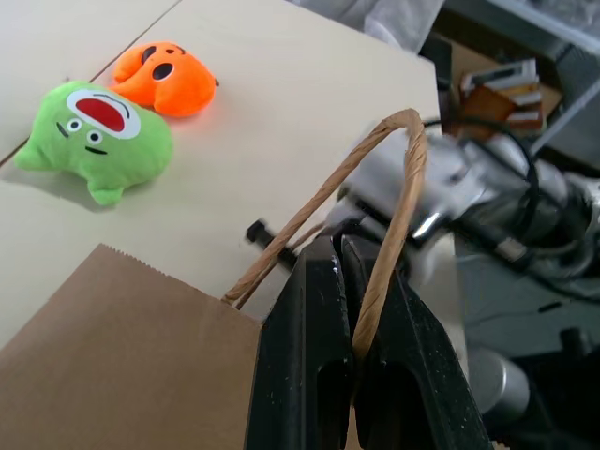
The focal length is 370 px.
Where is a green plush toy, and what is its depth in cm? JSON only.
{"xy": [90, 133], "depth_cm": 24.8}
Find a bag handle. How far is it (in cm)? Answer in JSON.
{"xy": [411, 117], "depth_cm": 8.3}
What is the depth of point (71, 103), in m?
0.25
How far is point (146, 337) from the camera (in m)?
0.10
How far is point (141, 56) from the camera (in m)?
0.34
